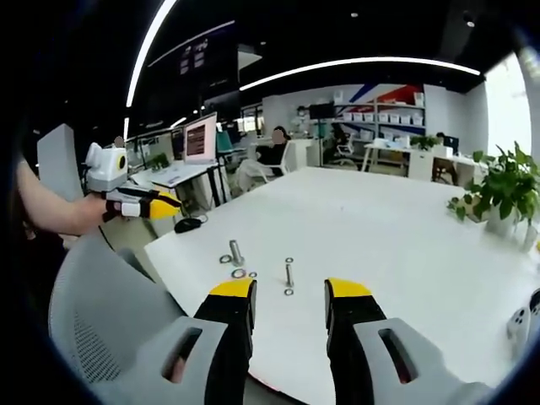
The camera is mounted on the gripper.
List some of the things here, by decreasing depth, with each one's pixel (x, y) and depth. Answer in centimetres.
white storage bin: [395, 119]; 384.9 cm
white storage bin: [417, 121]; 342.5 cm
green potted plant: [423, 143]; 233.8 cm
black computer mouse: [186, 224]; 58.5 cm
metal washer: [226, 258]; 43.9 cm
silver metal bolt: [238, 260]; 40.8 cm
metal washer: [239, 272]; 38.8 cm

